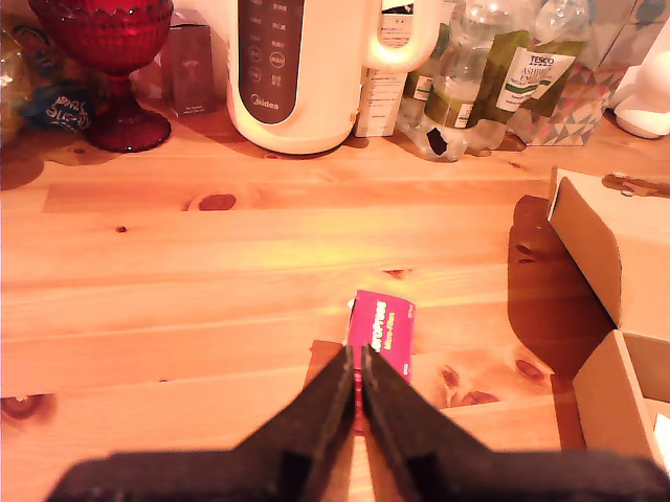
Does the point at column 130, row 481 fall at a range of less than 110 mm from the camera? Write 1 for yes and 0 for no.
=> 1
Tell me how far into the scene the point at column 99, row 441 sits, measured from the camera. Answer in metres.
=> About 0.281 m.
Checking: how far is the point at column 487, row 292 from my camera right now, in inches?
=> 16.4 in.
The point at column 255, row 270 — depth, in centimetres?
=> Somewhere near 40.6 cm.
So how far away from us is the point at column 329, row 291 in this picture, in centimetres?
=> Estimated at 39.8 cm.
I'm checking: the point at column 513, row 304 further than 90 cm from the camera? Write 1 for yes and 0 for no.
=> 0
